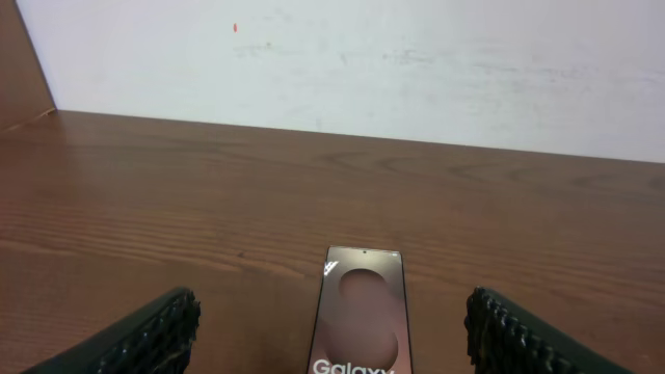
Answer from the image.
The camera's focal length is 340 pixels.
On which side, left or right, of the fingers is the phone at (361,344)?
right
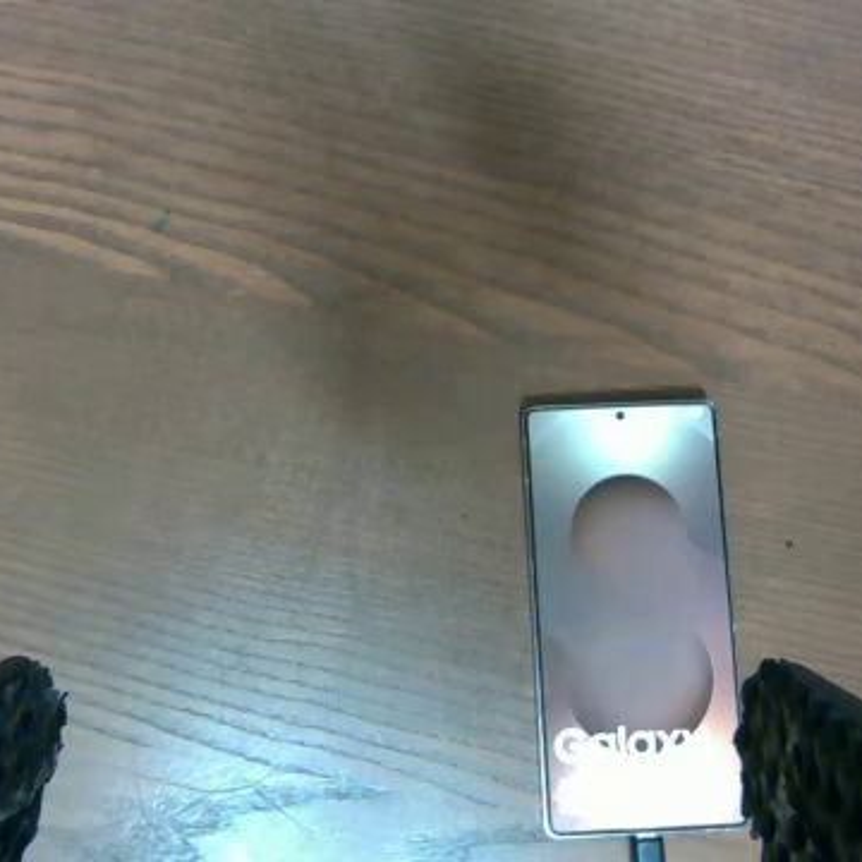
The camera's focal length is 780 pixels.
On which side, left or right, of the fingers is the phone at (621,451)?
right
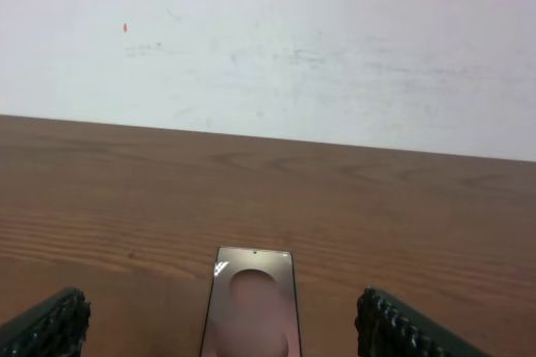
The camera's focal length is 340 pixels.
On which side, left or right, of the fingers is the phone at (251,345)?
right
